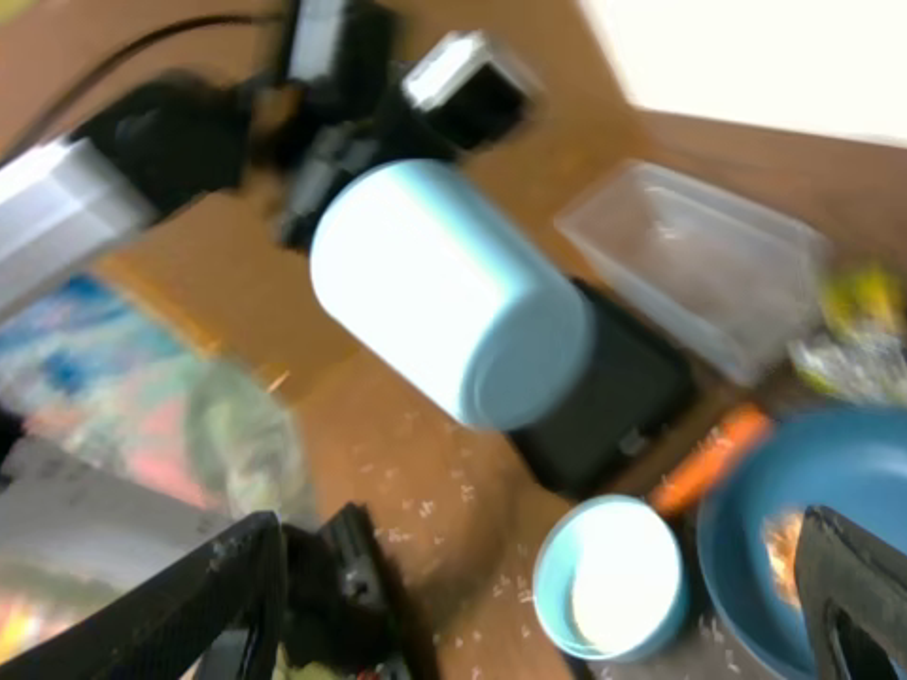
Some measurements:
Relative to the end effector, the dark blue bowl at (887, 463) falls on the right.
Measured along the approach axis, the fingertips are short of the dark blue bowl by 294 mm.
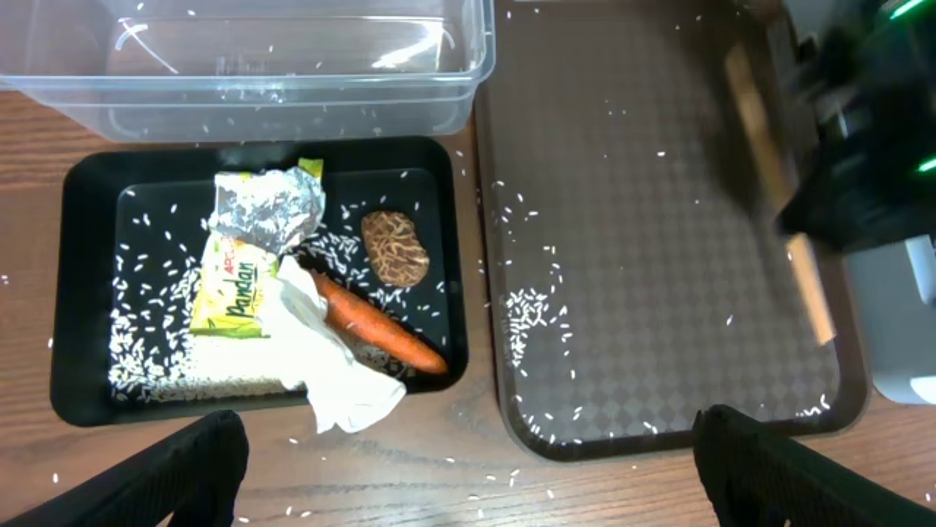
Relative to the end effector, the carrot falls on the left.
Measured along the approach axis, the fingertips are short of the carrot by 216 mm.
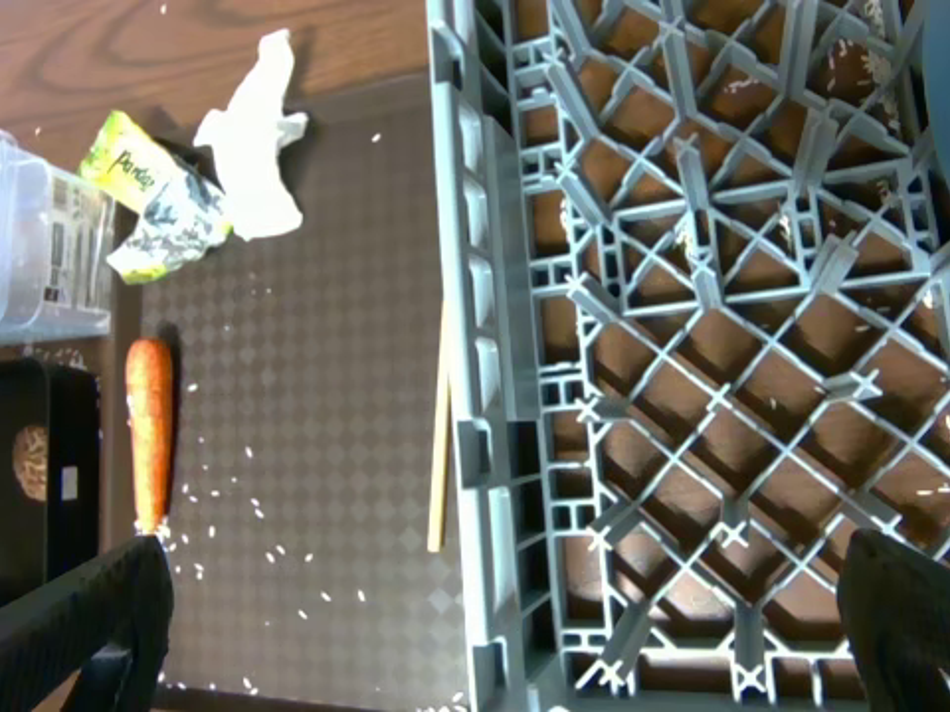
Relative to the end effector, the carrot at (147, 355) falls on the left.
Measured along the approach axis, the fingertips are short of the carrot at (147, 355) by 331 mm.
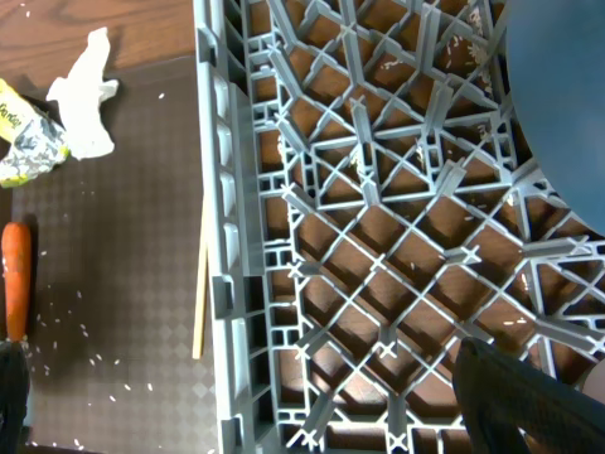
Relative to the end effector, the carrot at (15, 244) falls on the left.
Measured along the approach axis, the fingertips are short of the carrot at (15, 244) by 323 mm.
